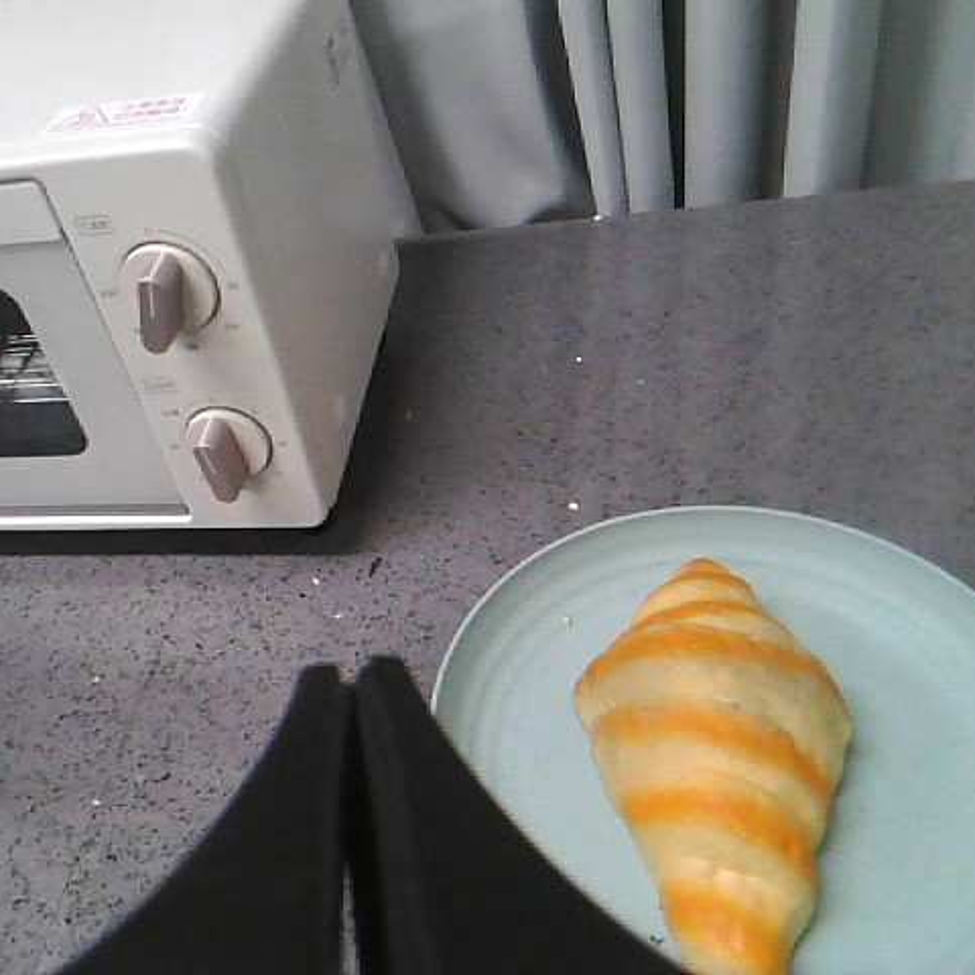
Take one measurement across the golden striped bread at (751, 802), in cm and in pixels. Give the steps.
True span ~ 11.6 cm
Opposite edges: (655, 589), (807, 925)
Span in the image = sqrt((807 - 655)**2 + (925 - 589)**2) = 369 px
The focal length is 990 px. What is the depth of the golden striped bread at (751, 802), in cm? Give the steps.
Distance from the camera = focal length * true span / span in the image = 990 * 11.6 / 369 = 31.1 cm
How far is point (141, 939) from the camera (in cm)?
6.4
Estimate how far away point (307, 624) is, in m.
0.428
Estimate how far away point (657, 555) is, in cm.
40.2
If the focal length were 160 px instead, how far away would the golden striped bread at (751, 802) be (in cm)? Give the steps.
Distance from the camera = focal length * true span / span in the image = 160 * 11.6 / 369 = 5.0 cm
